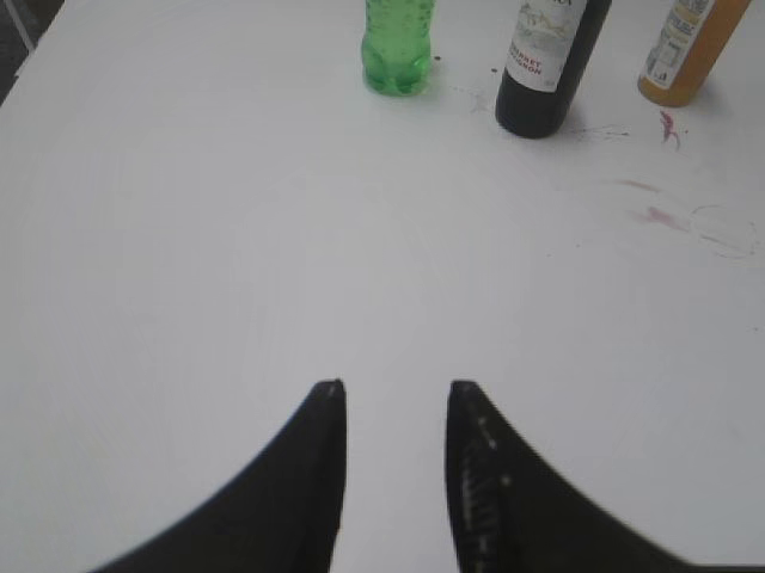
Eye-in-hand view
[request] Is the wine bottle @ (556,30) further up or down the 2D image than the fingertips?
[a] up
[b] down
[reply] a
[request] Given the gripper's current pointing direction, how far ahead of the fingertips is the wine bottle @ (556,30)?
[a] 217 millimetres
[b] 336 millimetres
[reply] b
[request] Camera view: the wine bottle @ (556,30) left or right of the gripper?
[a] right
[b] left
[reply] a
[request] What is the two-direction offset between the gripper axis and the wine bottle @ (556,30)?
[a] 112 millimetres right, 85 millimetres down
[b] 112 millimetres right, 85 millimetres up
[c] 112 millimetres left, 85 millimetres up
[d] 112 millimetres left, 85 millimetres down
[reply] b
